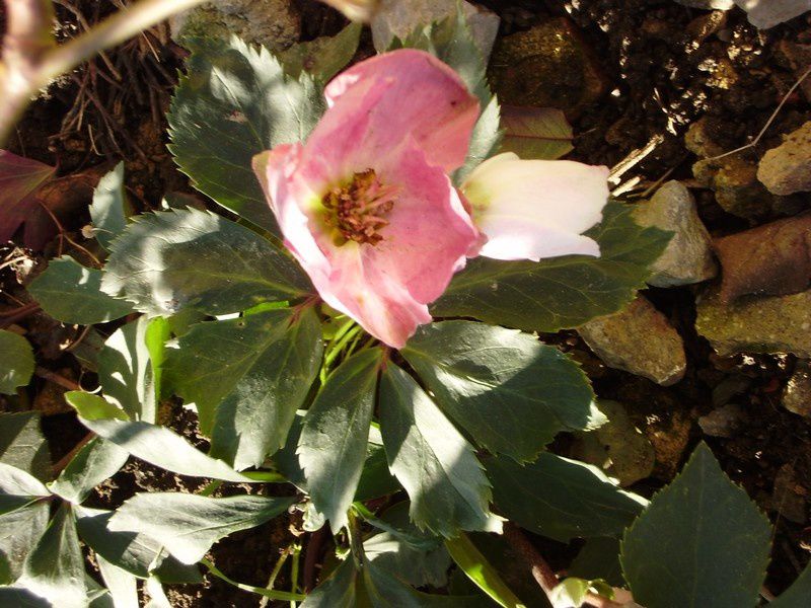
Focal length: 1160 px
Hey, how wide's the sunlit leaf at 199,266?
3.1 cm.
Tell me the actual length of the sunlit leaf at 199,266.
6.4 cm.
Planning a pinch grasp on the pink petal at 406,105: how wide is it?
4.0 cm.
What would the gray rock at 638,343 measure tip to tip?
3.9 cm.
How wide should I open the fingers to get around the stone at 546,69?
3.4 cm.
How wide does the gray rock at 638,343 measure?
2.6 cm.
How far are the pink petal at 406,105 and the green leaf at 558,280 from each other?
9.5 cm.
